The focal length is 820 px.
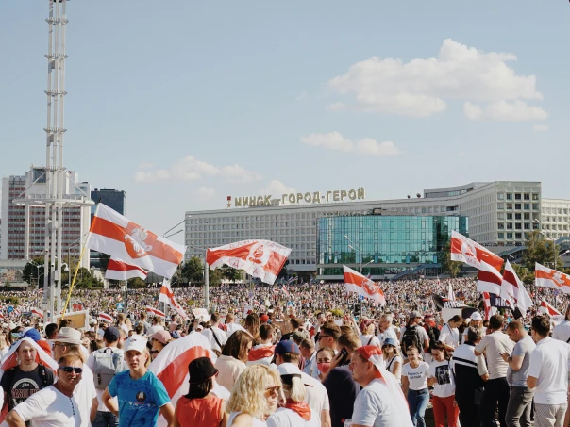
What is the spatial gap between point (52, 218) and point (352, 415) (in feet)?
64.8

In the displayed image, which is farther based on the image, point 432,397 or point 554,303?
point 554,303

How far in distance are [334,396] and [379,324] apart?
5622mm

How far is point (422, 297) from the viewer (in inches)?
2507

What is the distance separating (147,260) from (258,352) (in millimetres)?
8793

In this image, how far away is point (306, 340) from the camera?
9401 mm

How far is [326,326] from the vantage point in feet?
26.7

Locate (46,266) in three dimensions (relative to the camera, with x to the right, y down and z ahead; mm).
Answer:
(-6827, 1517, 23871)

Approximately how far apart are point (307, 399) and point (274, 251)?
15.3 meters

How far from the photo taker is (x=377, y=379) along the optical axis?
5762mm

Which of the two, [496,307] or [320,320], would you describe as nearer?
[320,320]

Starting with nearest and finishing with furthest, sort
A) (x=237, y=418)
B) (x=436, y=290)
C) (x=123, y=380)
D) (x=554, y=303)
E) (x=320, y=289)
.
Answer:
(x=237, y=418)
(x=123, y=380)
(x=554, y=303)
(x=436, y=290)
(x=320, y=289)

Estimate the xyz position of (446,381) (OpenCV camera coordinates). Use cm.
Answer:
(206, 214, 1039)

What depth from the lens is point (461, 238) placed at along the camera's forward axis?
20997 millimetres

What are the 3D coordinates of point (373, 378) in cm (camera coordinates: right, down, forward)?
(62, 116, 576)

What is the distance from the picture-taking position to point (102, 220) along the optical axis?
17.1 metres

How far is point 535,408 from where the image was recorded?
860 cm

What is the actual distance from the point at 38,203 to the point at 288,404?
21503 mm

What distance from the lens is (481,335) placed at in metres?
11.6

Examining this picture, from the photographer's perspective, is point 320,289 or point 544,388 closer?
point 544,388

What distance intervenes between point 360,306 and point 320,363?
40.1m

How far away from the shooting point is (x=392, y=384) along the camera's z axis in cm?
593

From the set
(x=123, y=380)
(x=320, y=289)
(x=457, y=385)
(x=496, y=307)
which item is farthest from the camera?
(x=320, y=289)
